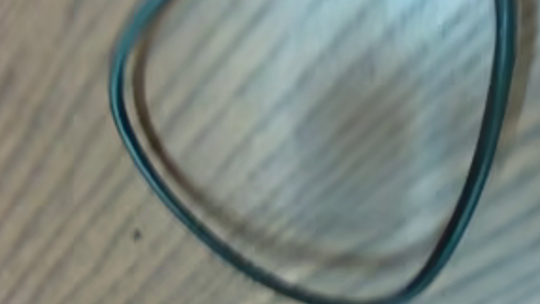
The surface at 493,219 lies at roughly 17.3 cm from the camera.
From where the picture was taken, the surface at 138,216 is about 22.0 cm away.
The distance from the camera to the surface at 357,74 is 17.7 cm.
